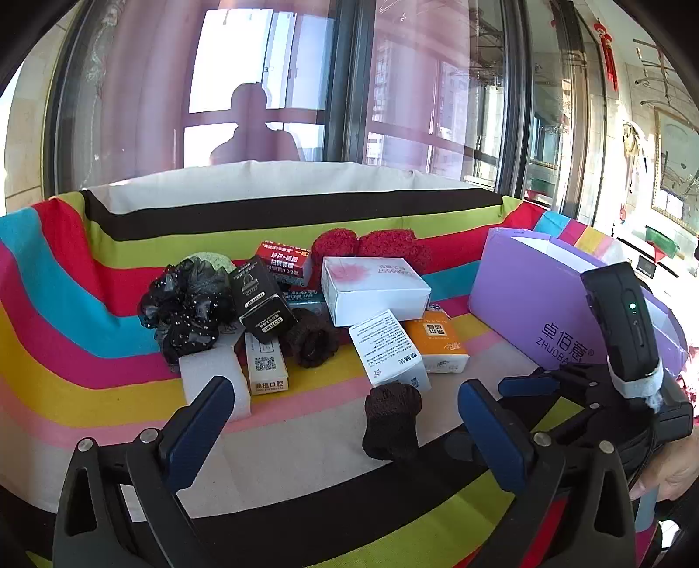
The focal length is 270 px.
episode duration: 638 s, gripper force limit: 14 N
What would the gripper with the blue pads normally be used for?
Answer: It's for grasping and moving objects.
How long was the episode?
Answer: 638 s
how much further back is the point at (475, 232) compared to the black sequinned fabric scrunchie located at (184, 306)
Measure in mm. Say it as you would aloud.
Answer: Two hundred eighty-two millimetres.
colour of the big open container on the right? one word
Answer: Purple
Of the point at (320, 239) and the point at (427, 344), which lies nearer to the camera?
Answer: The point at (427, 344).
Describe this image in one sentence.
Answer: A gripper faces a pile of small boxes, dark scrunchie-like items and other bits on a striped cloth by a window, with an open container on the right.
Looking at this photo, would you say the point at (278, 202) is nearer to the camera than the point at (385, 324)?
Answer: No.
Compute the depth of the white foam block located at (205, 365) in camera coordinates. Measure in mm. Say it as you would aloud.
Answer: One hundred seventy-eight millimetres.
